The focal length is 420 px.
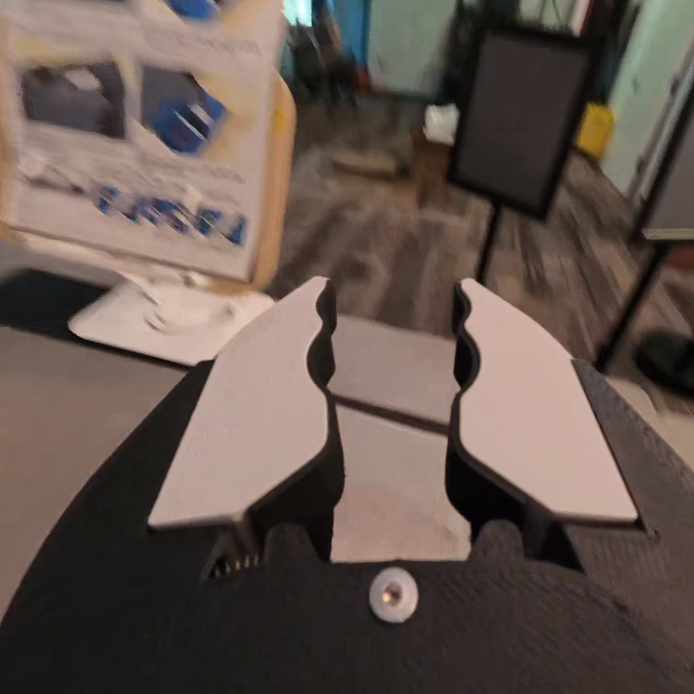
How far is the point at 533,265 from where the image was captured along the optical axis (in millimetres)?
2290

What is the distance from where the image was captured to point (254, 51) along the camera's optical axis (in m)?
0.37

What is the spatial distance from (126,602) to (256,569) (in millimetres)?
17

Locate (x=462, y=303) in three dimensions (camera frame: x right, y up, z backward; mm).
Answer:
(34, 13, -115)

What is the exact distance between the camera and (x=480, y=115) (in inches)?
29.11

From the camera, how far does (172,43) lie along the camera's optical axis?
0.39 m

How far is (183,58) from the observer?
39.3cm

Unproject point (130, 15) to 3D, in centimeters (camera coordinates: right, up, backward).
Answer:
(-20.3, 32.2, -39.6)

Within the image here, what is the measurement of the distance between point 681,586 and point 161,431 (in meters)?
0.09

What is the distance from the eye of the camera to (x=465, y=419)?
0.08 metres

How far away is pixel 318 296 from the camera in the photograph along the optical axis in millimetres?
118

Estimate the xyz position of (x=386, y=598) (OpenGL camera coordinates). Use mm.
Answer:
(6, -31, -56)

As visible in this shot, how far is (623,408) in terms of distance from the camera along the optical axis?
76 millimetres

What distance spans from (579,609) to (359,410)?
464 millimetres

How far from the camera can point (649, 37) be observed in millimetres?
3322
